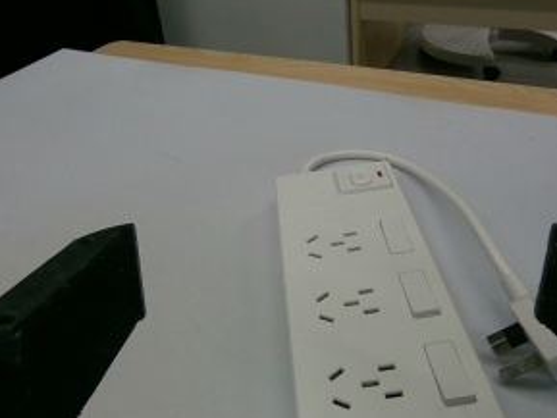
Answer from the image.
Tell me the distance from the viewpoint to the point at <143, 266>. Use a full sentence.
The distance from the camera to the point at <143, 266> is 11.5 in.
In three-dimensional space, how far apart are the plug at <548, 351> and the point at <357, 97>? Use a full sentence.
distance from the plug at <548, 351> to the point at <357, 97> is roughly 12.3 in
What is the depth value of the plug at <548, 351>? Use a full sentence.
From the viewpoint of this photo, the plug at <548, 351> is 7.0 in away.
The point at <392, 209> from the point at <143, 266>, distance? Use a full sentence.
Taking depth into account, the point at <392, 209> and the point at <143, 266> are 6.8 in apart.
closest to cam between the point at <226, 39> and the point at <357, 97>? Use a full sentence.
Between the point at <226, 39> and the point at <357, 97>, the one closer to the camera is the point at <357, 97>.
